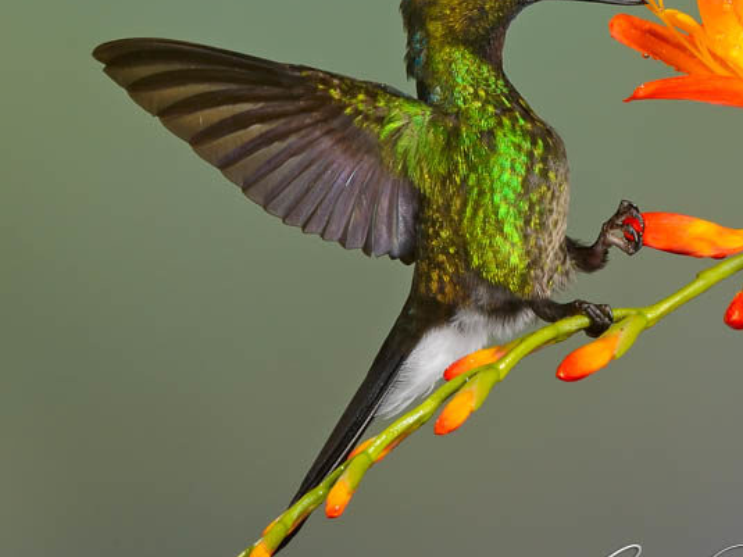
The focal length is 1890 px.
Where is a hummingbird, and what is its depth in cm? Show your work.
Location: (402, 171)
Opposite edges: (135, 38), (597, 334)
Apparent size = sqrt((597 - 135)^2 + (334 - 38)^2) = 549 px
True size ≈ 8.4 cm
Distance from the camera = focal length * true size / apparent size = 1890 * 8.4 / 549 = 28.9 cm
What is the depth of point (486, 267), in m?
0.289
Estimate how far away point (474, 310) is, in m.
0.294
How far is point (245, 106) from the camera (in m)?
0.276
